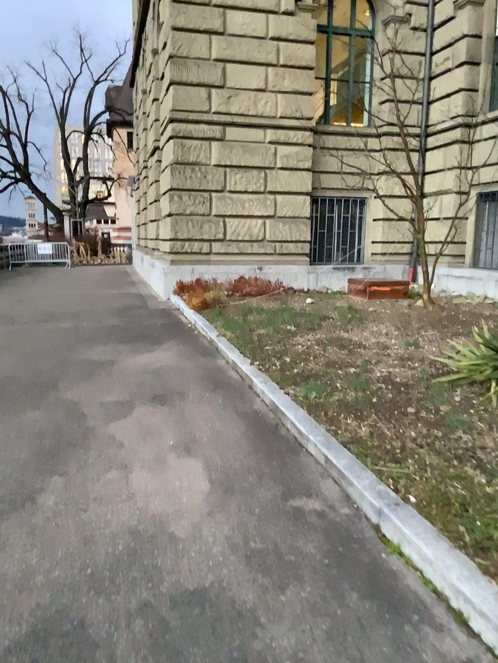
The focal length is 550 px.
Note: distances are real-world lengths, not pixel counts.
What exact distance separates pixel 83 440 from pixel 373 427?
200 centimetres

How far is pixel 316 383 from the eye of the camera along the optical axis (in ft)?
15.4

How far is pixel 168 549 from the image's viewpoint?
250 centimetres

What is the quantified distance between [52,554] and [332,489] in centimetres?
149

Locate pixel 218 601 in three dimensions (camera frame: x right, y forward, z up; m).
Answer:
(-0.12, 2.16, -1.09)

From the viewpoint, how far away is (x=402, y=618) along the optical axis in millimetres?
2080

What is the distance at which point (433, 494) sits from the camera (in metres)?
2.88

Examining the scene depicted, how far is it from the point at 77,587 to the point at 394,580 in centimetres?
131

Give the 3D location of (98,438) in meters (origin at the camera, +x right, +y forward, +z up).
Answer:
(-1.04, 3.82, -0.79)

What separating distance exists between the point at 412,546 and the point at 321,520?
0.51m

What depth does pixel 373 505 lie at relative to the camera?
8.96 feet

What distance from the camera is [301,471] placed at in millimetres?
3320

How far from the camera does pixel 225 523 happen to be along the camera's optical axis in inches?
107

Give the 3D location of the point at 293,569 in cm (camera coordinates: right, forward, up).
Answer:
(19, 236, -106)

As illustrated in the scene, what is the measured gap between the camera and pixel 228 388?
4953 millimetres

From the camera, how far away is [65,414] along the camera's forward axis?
13.9 feet

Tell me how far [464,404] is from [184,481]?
7.35 ft

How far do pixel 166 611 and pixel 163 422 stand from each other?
2086 mm
